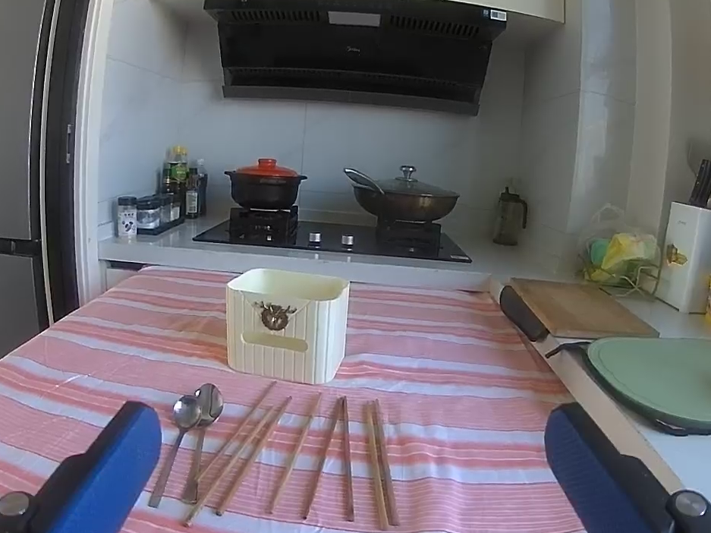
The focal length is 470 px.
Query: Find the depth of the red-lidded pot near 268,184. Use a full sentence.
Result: The distance from the camera to the red-lidded pot near 268,184 is 131.7 cm.
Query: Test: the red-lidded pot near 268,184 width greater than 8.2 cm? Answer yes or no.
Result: Yes.
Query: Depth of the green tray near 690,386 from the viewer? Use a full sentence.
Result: In camera coordinates, the green tray near 690,386 has a depth of 49.3 cm.
